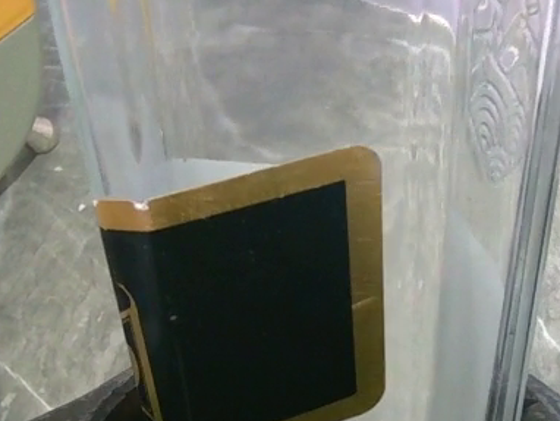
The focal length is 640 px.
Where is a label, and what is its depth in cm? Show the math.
Pixel: (245, 254)
Edges: (127, 338), (382, 285)
Span in pixels = sqrt((382 - 127)^2 + (338 - 285)^2) = 260 px
Actual span: about 3.8 cm
Depth = focal length * actual span / span in pixels = 640 * 3.8 / 260 = 9.4 cm
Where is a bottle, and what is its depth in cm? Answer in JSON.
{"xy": [374, 195], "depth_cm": 8.9}
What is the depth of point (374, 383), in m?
0.10
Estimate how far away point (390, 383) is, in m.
0.10
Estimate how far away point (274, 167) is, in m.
0.08
